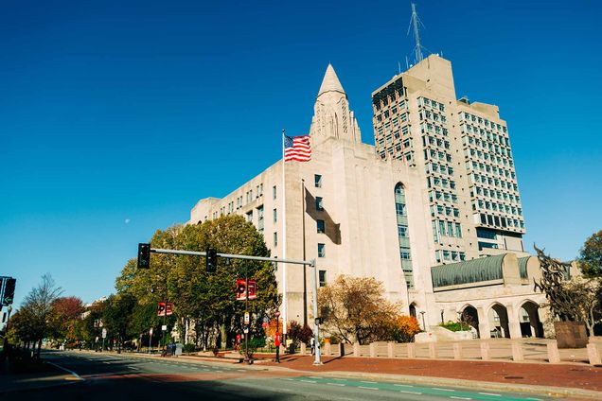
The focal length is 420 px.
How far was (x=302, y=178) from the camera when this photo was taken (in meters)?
64.6

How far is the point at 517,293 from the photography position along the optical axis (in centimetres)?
5978

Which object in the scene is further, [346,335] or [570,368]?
[346,335]

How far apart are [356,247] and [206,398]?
50.7m

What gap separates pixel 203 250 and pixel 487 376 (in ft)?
129

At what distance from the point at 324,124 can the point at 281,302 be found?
33415 millimetres

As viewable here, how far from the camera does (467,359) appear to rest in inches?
1096

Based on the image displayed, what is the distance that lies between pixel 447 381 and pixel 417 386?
4.23 ft

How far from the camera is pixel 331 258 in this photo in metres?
64.1

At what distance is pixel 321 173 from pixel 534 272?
121ft

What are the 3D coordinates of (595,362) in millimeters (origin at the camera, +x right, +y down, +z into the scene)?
(14444, 7952, 20719)

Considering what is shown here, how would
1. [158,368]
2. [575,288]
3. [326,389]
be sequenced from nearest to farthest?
[326,389] → [158,368] → [575,288]

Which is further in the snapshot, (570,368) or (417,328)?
(417,328)

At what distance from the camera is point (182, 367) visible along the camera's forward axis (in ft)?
107

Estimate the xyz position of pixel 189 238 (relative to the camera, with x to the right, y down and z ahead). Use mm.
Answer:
(-15408, 5311, 58594)

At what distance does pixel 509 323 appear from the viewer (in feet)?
194

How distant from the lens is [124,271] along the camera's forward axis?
76312 millimetres

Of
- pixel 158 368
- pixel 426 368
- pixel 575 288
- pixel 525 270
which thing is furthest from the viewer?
pixel 525 270

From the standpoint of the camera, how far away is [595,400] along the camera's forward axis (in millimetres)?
13203

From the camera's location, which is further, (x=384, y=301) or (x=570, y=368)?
(x=384, y=301)

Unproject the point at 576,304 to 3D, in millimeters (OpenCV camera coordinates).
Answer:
(23017, 8646, 35281)

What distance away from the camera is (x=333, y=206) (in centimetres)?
6738

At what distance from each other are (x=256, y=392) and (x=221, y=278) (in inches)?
1468
